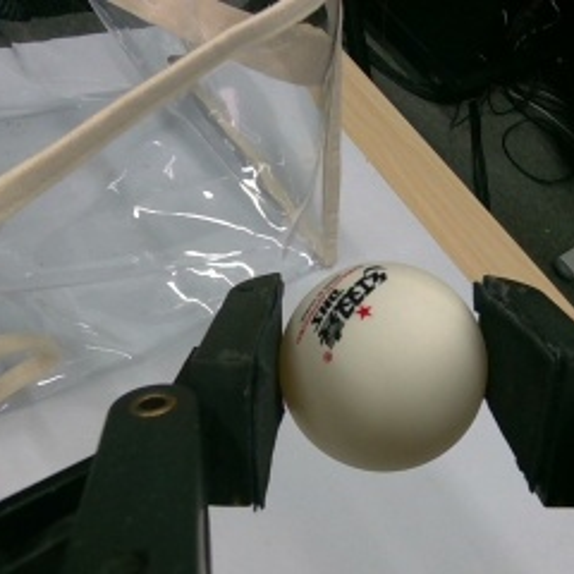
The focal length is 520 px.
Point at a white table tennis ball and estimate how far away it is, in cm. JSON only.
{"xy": [383, 355], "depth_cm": 8.5}
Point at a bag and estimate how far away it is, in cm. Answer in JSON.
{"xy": [17, 283], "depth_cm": 30.5}
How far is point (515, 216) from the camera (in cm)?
146.4
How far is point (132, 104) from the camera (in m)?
0.157
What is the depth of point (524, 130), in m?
1.680
